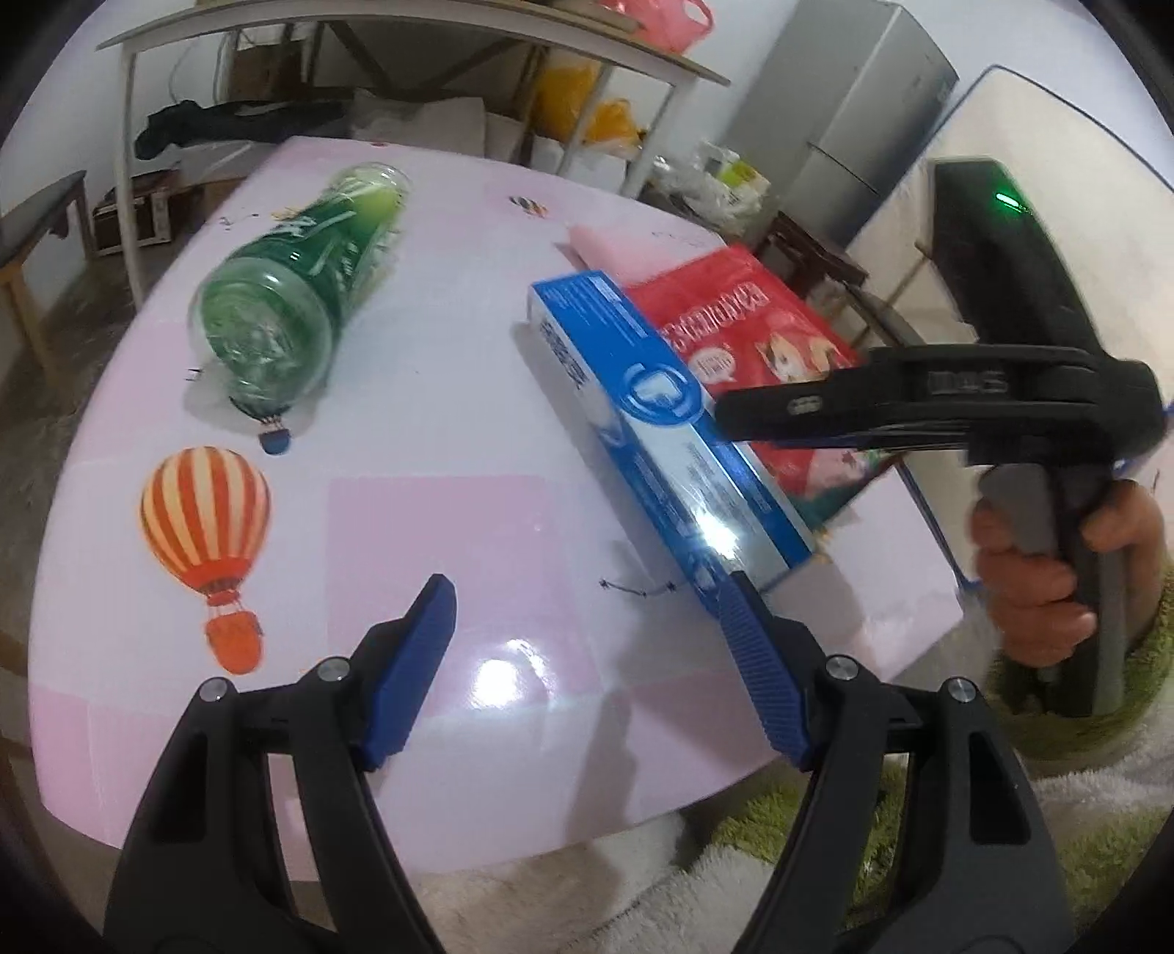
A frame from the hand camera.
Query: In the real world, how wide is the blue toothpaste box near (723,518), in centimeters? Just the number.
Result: 5.5
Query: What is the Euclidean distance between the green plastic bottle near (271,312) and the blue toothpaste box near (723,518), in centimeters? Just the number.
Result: 19.7
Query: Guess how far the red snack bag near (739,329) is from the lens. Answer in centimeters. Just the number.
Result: 29.2
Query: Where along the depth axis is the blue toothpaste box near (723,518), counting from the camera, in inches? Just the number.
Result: 7.0
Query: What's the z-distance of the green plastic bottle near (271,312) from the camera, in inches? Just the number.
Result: 5.2
